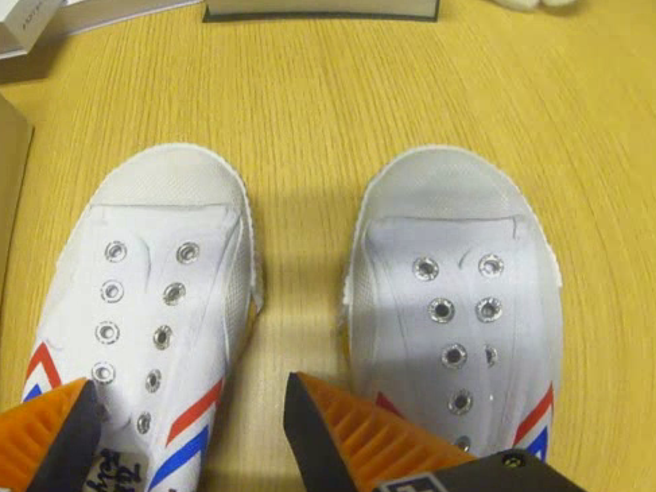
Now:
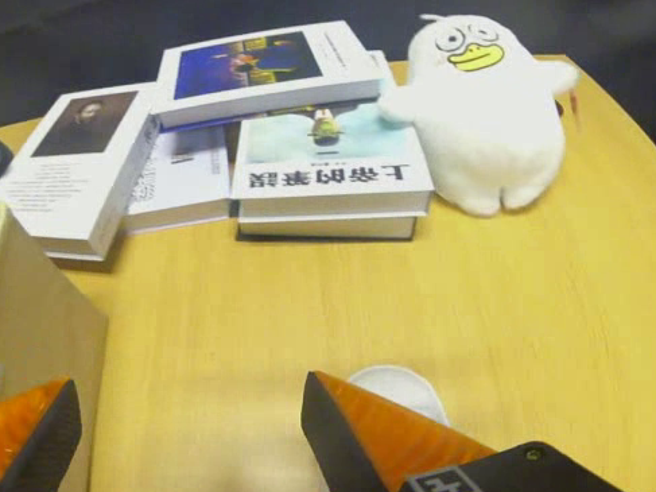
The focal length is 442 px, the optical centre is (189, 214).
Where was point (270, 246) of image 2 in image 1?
[247, 23]
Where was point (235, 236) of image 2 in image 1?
[201, 18]
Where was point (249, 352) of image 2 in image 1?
[224, 147]
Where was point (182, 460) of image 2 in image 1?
hidden
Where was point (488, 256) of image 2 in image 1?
[536, 47]
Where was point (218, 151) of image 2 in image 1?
out of view
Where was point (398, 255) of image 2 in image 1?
[421, 33]
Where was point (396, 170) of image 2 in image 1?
out of view
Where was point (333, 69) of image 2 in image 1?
out of view
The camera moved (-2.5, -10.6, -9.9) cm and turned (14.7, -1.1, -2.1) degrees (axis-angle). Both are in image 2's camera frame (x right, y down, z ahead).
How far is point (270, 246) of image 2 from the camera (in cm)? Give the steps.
Same point in image 1: (247, 23)
Lens distortion: too large to triangulate
Depth ≈ 40.8 cm
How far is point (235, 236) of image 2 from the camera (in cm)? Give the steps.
Same point in image 1: (201, 18)
Lens distortion: too large to triangulate
Depth ≈ 42.7 cm
